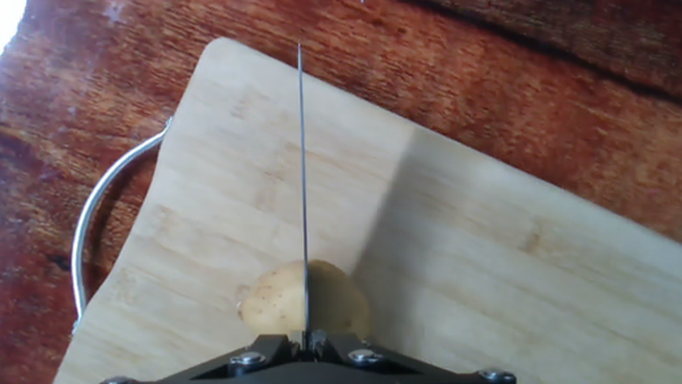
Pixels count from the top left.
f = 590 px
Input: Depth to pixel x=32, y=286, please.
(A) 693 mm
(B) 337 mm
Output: B
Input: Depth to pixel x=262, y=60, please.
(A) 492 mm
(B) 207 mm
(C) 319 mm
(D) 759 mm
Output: C
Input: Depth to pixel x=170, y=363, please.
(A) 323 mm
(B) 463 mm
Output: A
